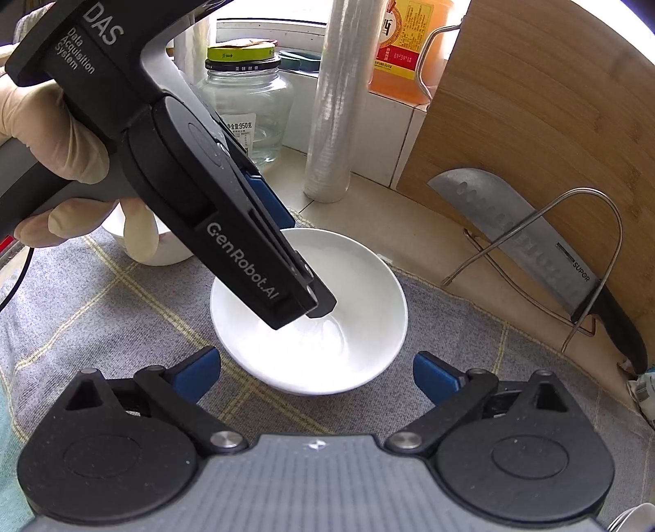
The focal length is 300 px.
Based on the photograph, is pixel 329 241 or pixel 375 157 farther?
pixel 375 157

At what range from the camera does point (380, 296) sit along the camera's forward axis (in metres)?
0.189

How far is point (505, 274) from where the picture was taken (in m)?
0.234

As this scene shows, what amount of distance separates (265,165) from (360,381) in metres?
0.281

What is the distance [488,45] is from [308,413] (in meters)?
0.305

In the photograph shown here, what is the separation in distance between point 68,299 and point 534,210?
38.8cm

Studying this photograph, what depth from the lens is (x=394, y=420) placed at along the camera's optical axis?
0.180 meters

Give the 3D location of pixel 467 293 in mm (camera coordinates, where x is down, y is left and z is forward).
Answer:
(12, -138, 255)

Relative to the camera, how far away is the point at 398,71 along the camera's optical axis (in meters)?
0.258

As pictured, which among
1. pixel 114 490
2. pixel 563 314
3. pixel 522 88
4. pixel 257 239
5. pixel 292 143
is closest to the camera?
pixel 114 490

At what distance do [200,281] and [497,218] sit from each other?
0.792 feet

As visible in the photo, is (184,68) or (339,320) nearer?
(339,320)

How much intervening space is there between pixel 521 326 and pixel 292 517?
283 mm

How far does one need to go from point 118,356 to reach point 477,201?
294mm

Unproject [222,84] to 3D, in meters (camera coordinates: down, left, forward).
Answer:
(-0.198, 0.096, 0.252)

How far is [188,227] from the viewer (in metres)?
0.081

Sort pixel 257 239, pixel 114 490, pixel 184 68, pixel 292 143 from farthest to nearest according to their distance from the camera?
pixel 292 143, pixel 184 68, pixel 257 239, pixel 114 490

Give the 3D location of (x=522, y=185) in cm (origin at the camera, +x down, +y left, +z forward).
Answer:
(-7.5, -16.3, 19.3)

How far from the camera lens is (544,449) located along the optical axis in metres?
0.042

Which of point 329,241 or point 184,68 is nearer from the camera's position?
point 329,241

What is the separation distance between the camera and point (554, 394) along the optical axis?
0.066 meters

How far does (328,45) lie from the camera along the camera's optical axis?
0.657 ft

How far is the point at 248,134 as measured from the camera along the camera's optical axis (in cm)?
28.6
